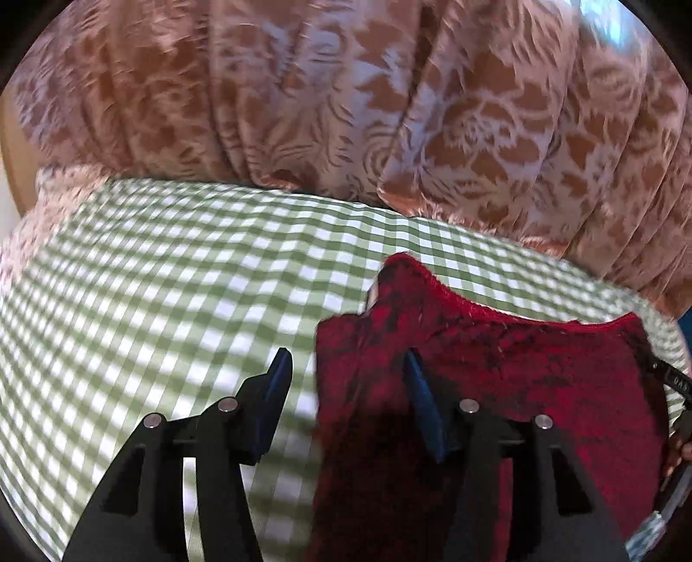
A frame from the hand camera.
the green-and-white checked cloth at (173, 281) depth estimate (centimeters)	21.4
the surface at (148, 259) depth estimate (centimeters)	22.9
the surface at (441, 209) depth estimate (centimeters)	38.9
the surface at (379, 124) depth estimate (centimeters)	27.1
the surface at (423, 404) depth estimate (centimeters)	8.7
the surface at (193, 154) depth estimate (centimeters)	32.0
